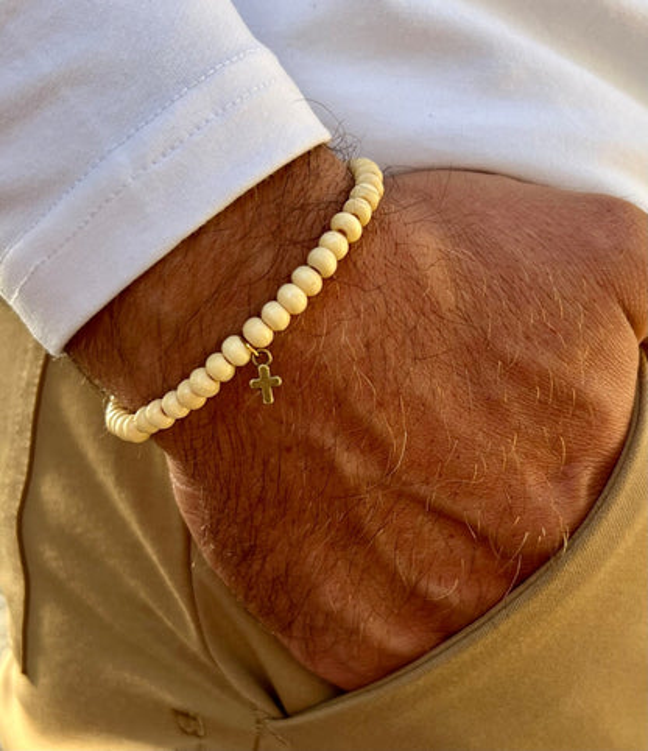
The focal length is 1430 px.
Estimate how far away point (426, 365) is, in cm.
29.1
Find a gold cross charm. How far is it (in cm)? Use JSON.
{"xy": [265, 379], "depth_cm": 28.1}
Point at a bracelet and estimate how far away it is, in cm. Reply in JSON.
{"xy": [259, 324], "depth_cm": 27.7}
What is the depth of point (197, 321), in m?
0.282
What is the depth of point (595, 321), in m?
0.298
